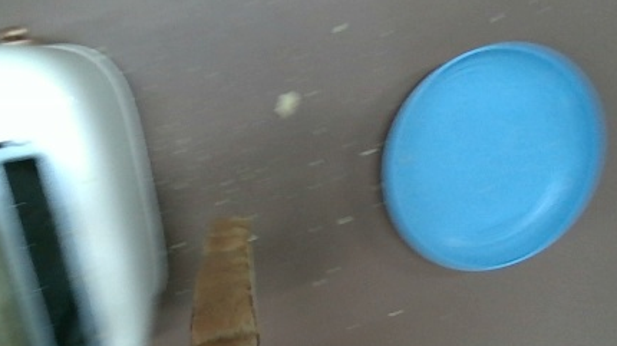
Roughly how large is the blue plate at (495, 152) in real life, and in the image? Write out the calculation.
Actual span ≈ 19.9 cm
Edges: (494, 45), (494, 267)
Apparent span = 267 − 45 = 222 px
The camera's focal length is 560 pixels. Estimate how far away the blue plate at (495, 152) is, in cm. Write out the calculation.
Distance from the camera = focal length × actual span / apparent span = 560 × 19.9 / 222 = 50.2 cm
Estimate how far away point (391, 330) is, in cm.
54.5
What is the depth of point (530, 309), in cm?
56.0
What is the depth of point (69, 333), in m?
0.351
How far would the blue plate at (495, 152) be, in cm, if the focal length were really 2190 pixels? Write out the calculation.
Distance from the camera = focal length × actual span / apparent span = 2190 × 19.9 / 222 = 196.3 cm
